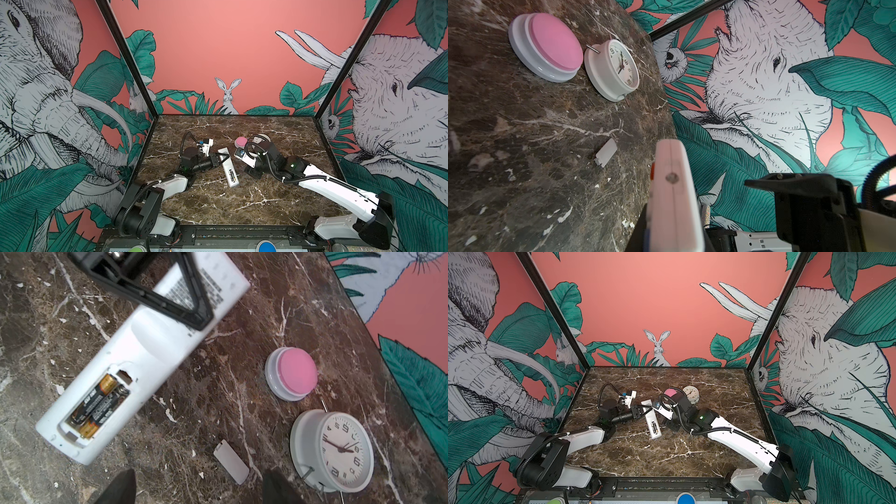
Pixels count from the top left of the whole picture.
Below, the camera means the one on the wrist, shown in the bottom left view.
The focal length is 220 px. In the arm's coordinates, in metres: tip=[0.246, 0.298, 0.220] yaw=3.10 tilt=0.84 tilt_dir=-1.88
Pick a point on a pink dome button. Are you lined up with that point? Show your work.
Pink dome button: at (292, 374)
Spot straight below the gripper: (151, 455)
Offset right in the picture ≈ 0.209 m
Offset up in the picture ≈ 0.108 m
Picture right, in the arm's axes = (cos(yaw), sin(yaw)) = (cos(3.10), sin(3.10)) = (-0.999, 0.042)
Picture up, in the arm's axes = (-sin(yaw), cos(yaw)) = (-0.042, -0.999)
Move = offset right * picture right + offset up * picture up = 0.209 * (-0.999, 0.042) + 0.108 * (-0.042, -0.999) = (-0.213, -0.099) m
New position = tip + move = (0.246, 0.298) + (-0.213, -0.099) = (0.033, 0.199) m
Distance to move = sqrt((-0.213)^2 + (-0.099)^2) = 0.235 m
Lined up (within 0.02 m)? 0.235 >= 0.02, so no
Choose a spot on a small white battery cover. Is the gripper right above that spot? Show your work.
Small white battery cover: at (231, 466)
Spot straight below the gripper: (151, 455)
Offset right in the picture ≈ 0.112 m
Offset up in the picture ≈ -0.015 m
Picture right, in the arm's axes = (cos(yaw), sin(yaw)) = (cos(3.10), sin(3.10)) = (-0.999, 0.042)
Picture up, in the arm's axes = (-sin(yaw), cos(yaw)) = (-0.042, -0.999)
Move = offset right * picture right + offset up * picture up = 0.112 * (-0.999, 0.042) + (-0.015) * (-0.042, -0.999) = (-0.111, 0.020) m
New position = tip + move = (0.246, 0.298) + (-0.111, 0.020) = (0.135, 0.318) m
Distance to move = sqrt((-0.111)^2 + 0.020^2) = 0.113 m
Lined up (within 0.02 m)? 0.113 >= 0.02, so no
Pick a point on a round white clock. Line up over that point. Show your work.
Round white clock: at (332, 450)
Spot straight below the gripper: (151, 455)
Offset right in the picture ≈ 0.255 m
Offset up in the picture ≈ 0.003 m
Picture right, in the arm's axes = (cos(yaw), sin(yaw)) = (cos(3.10), sin(3.10)) = (-0.999, 0.042)
Picture up, in the arm's axes = (-sin(yaw), cos(yaw)) = (-0.042, -0.999)
Move = offset right * picture right + offset up * picture up = 0.255 * (-0.999, 0.042) + 0.003 * (-0.042, -0.999) = (-0.255, 0.008) m
New position = tip + move = (0.246, 0.298) + (-0.255, 0.008) = (-0.009, 0.306) m
Distance to move = sqrt((-0.255)^2 + 0.008^2) = 0.255 m
Lined up before the move (within 0.02 m)? 0.255 >= 0.02, so no
